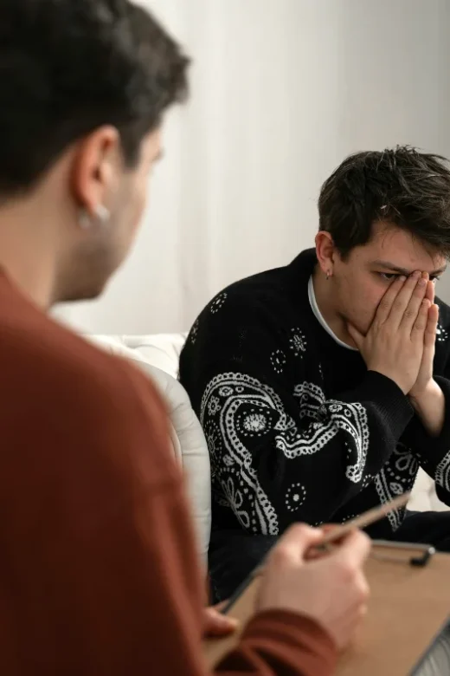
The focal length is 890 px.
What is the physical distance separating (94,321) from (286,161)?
79cm

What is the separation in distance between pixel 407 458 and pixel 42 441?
1.17 metres

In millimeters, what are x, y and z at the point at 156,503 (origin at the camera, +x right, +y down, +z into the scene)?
(-41, 99, 528)

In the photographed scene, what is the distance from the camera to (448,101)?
2.88m

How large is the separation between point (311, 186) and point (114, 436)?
7.13 ft

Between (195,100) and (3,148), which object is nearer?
(3,148)

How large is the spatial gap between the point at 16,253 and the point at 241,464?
33.1 inches

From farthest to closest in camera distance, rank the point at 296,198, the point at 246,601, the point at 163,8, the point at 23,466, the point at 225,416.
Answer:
the point at 296,198
the point at 163,8
the point at 225,416
the point at 246,601
the point at 23,466

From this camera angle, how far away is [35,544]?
19.8 inches

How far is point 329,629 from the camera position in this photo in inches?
25.7

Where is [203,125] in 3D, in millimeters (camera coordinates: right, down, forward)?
(-55, -547, 2285)

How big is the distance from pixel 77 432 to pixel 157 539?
0.08 metres

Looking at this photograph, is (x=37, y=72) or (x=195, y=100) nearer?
(x=37, y=72)

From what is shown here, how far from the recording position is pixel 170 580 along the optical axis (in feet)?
1.76

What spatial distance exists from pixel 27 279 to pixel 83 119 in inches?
4.4

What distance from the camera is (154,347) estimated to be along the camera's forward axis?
5.93 feet

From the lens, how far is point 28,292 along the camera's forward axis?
60 centimetres

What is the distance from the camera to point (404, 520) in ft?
5.27

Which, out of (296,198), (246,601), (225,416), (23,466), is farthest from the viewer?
(296,198)

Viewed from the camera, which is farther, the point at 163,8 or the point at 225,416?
the point at 163,8

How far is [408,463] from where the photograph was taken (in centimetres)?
158

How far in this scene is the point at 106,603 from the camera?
0.52 meters

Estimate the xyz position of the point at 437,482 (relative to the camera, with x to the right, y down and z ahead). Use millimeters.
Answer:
(373, 253, 1560)
